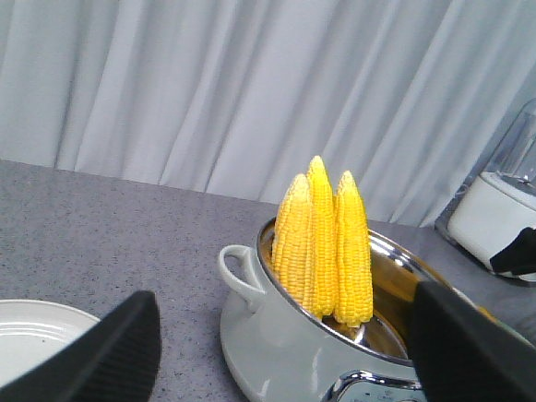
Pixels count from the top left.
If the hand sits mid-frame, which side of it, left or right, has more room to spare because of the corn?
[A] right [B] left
[B]

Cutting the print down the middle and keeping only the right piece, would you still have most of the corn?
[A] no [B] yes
[B]

